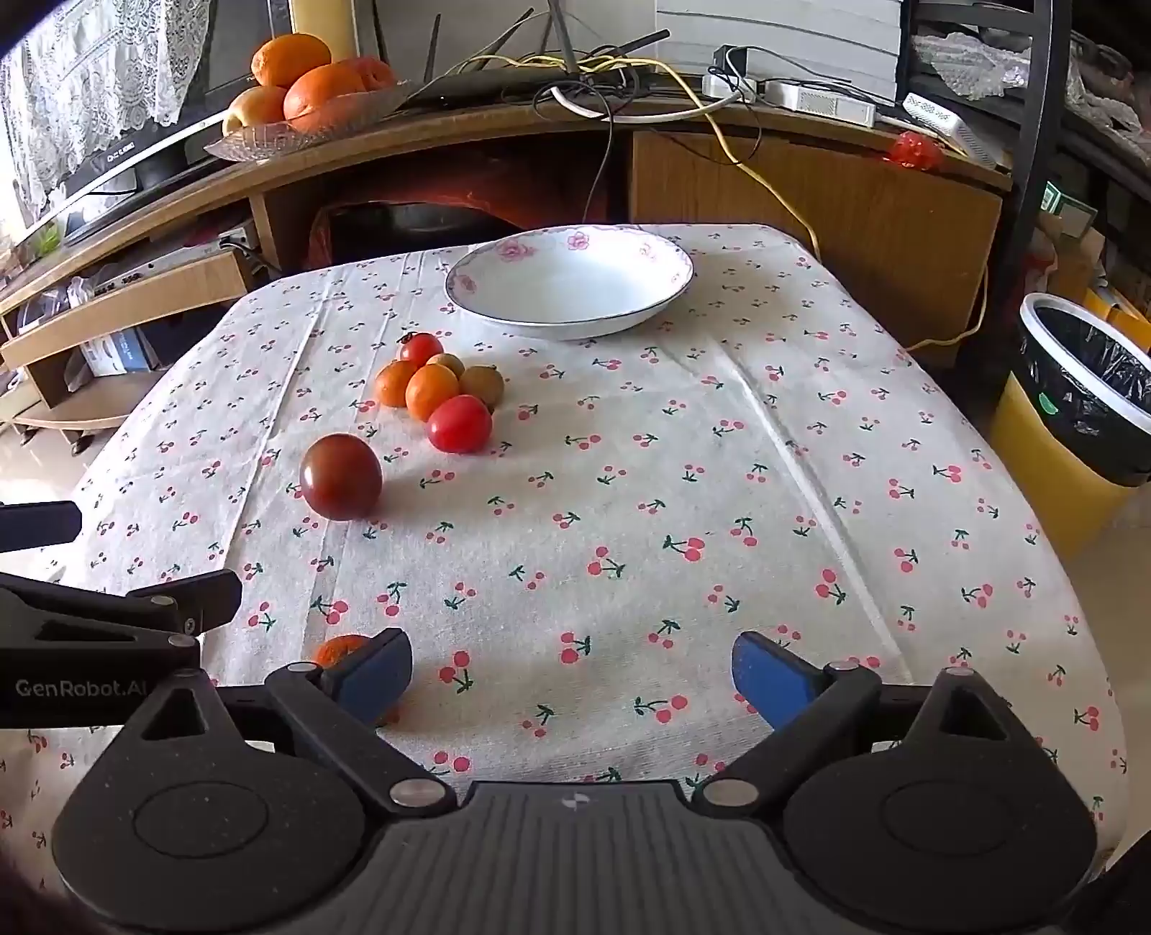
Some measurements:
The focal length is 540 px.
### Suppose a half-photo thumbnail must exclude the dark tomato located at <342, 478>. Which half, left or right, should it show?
right

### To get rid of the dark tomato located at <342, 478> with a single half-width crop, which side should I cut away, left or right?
left

